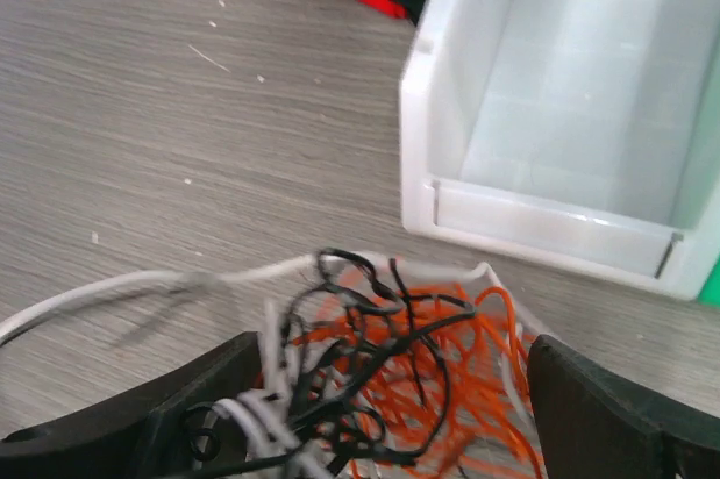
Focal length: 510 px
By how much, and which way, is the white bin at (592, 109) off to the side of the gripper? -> right 3.7 inches
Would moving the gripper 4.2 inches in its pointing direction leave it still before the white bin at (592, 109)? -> yes
